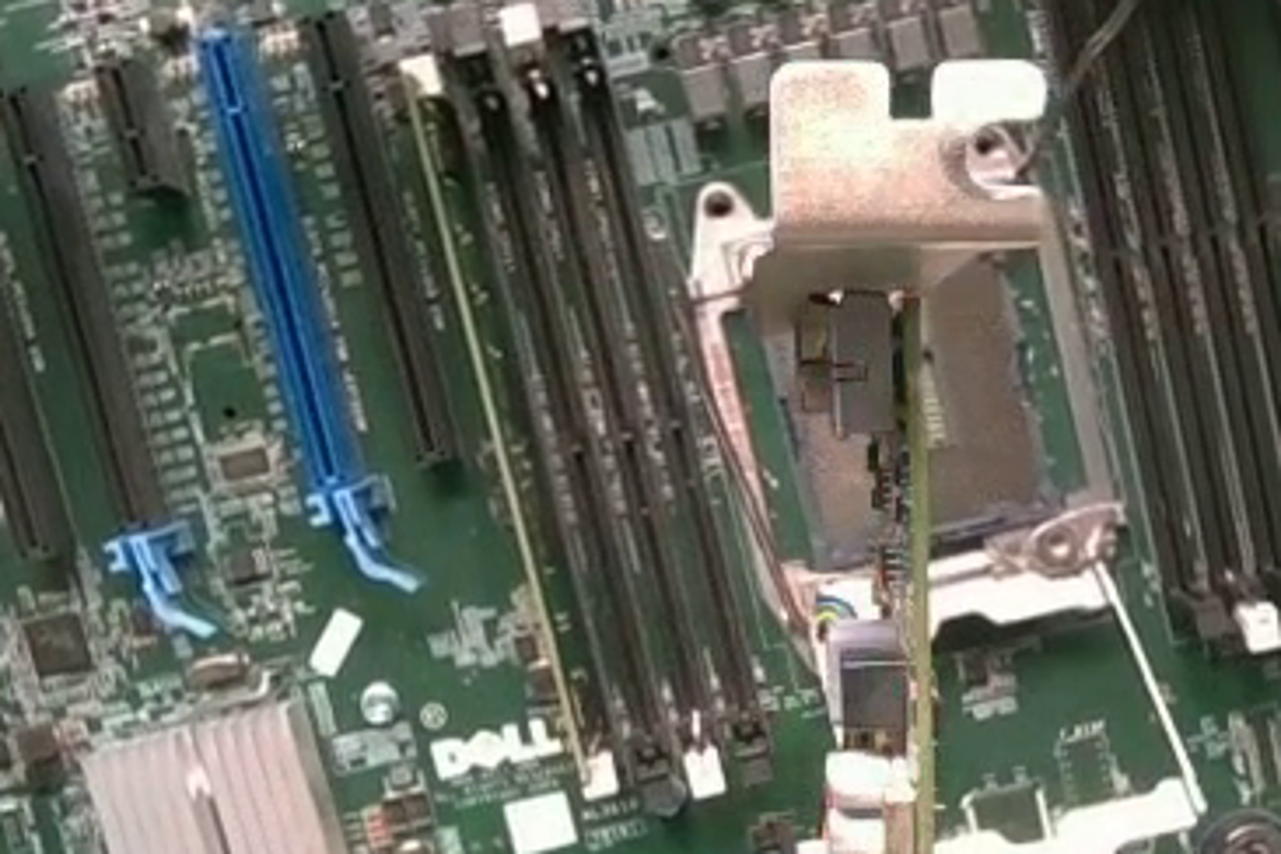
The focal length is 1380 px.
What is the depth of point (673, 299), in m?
0.279
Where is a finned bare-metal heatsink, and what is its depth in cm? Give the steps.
Position in the image: (215, 820)
Edge pixels: (107, 853), (322, 791)
Apparent size = √((322 − 107)² + (853 − 791)²) = 224 px
Actual size ≈ 4.5 cm
Depth = focal length × actual size / apparent size = 1380 × 4.5 / 224 = 27.7 cm
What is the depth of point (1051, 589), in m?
0.279
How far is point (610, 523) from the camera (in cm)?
28.0
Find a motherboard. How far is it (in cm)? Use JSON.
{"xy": [285, 404], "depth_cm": 28.0}
